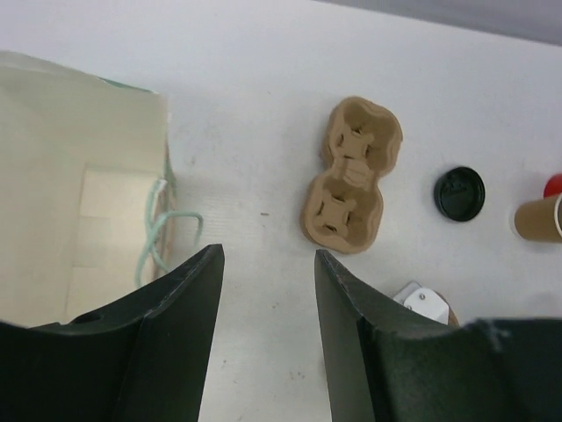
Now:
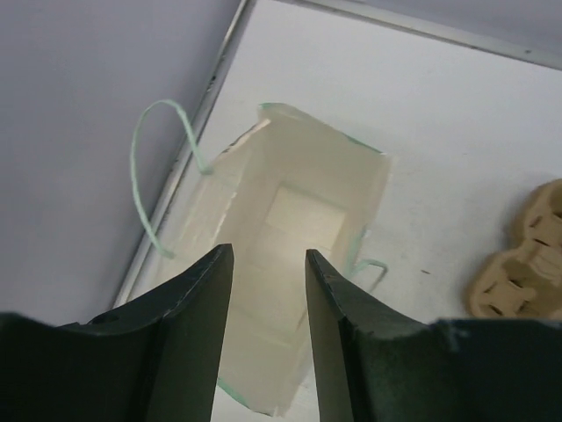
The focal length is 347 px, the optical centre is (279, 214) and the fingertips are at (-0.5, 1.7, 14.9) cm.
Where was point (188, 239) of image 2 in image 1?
out of view
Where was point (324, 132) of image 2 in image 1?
[78, 81]
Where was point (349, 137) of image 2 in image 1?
[109, 81]
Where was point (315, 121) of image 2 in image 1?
[61, 69]
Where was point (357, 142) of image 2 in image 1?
[122, 86]
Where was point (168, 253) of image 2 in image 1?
out of view
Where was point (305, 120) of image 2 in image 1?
[49, 70]
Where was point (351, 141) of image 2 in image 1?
[114, 85]
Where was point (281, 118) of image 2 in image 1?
[18, 74]
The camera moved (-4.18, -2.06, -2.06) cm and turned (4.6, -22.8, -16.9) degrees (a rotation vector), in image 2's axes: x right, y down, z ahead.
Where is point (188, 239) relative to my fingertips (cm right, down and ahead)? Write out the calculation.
Same point in image 1: out of view, so can't triangulate
Depth by eye ≈ 28.1 cm
Right of the camera = (x - centre x) * depth / focal length = (188 - 279) * 28.1 / 347 = -7.4 cm
Down from the camera = (y - centre y) * depth / focal length = (239 - 214) * 28.1 / 347 = 2.0 cm
From the fingertips = (right, down, depth) - fingertips = (-7.4, 2.0, 28.1) - (-0.5, 1.7, 14.9) = (-6.9, 0.3, 13.2) cm
Between the fingers? no
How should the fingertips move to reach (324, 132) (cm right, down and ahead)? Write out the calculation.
Same point in image 1: (78, 81)
Lens distortion: small
Corrected for the turn = (78, 81) rotated by (-4.6, 22.8, 16.9) degrees = (271, 98)
Disparity in x = 271 - 324 = -53 px
Pixels from centre = 271 - 279 = -8 px
Depth = (focal length * move right - pixels from centre * move ahead) / disparity = (347 * (-4.18) - (-8) * (-2.06)) / (-53) = (-1450.46 - 16.48) / (-53) = -1466.94 / (-53) = 27.7 cm
Right of the camera = (x - centre x) * depth / focal length = (324 - 279) * 27.7 / 347 = 3.6 cm
Down from the camera = (y - centre y) * depth / focal length = (132 - 214) * 27.7 / 347 = -6.5 cm
From the fingertips = (right, down, depth) - fingertips = (3.6, -6.5, 27.7) - (-0.5, 1.7, 14.9) = (4.1, -8.2, 12.8) cm
Between the fingers? no
